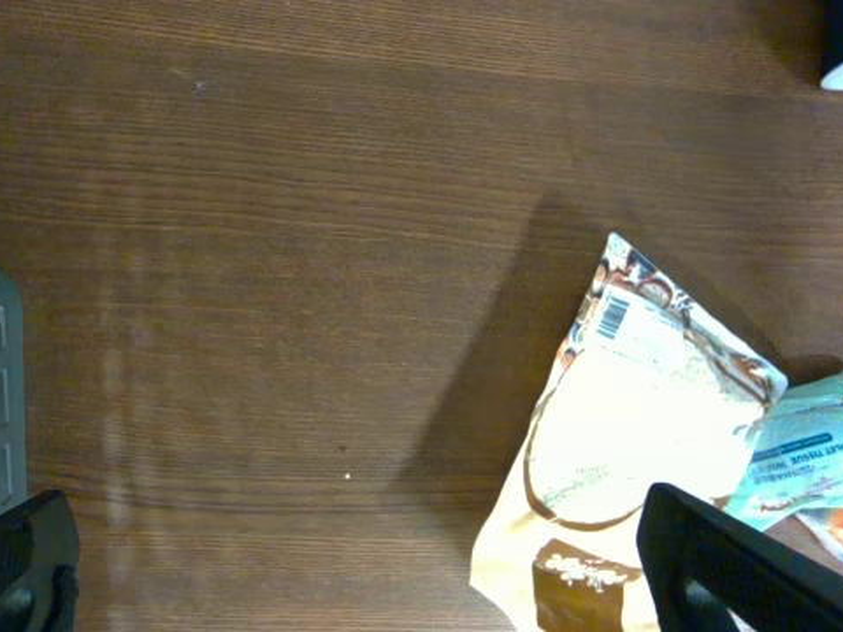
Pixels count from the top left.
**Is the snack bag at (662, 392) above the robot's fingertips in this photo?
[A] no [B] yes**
B

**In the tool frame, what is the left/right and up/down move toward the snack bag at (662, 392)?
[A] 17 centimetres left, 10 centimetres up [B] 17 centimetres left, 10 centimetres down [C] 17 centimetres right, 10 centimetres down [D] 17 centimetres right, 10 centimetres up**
C

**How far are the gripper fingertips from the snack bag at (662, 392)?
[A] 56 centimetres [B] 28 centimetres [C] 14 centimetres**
B

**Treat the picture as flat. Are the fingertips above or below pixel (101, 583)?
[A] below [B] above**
B

